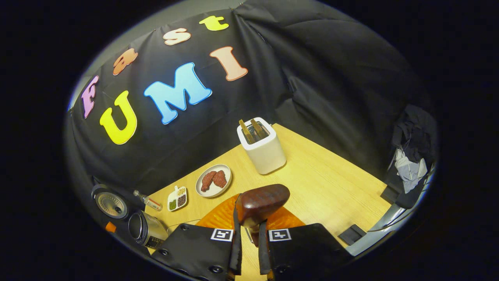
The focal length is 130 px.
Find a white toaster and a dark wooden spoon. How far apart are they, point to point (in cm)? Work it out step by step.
White toaster: at (261, 150), depth: about 38.8 cm
Dark wooden spoon: at (261, 200), depth: about 6.9 cm
Gap in the image plane: about 3.4 cm
Depth gap = 38.8 - 6.9 = 31.9 cm
Total distance = sqrt(gap in the image plane^2 + depth gap^2) = sqrt(3.4^2 + 31.9^2) = 32.1 cm
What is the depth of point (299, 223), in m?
0.07
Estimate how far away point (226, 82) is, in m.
0.69
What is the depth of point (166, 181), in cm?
71.6
